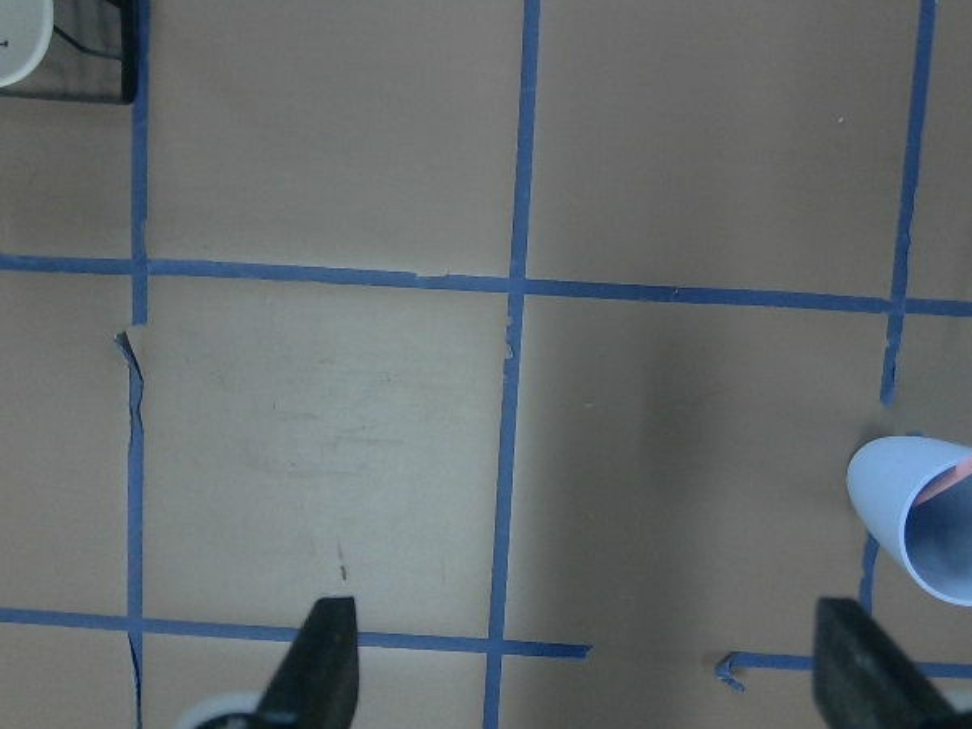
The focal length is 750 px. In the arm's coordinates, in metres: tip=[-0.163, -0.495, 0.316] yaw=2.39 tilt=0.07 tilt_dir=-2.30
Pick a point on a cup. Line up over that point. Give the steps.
Cup: pixel (964, 542)
Going straight down, the gripper lands at: (546, 415)
Gap right in the picture ≈ 0.242 m
Gap up in the picture ≈ -0.075 m
Picture right, in the arm's axes = (cos(yaw), sin(yaw)) = (cos(2.39), sin(2.39)) = (-0.731, 0.683)
Picture up, in the arm's axes = (-sin(yaw), cos(yaw)) = (-0.683, -0.731)
Move = gap right * picture right + gap up * picture up = 0.242 * (-0.731, 0.683) + (-0.075) * (-0.683, -0.731) = (-0.126, 0.220) m
Target = tip + move = (-0.163, -0.495) + (-0.126, 0.220) = (-0.289, -0.275) m
Distance to move = sqrt((-0.126)^2 + 0.220^2) = 0.254 m
Lined up before moving (within 0.02 m)? 0.254 >= 0.02, so no
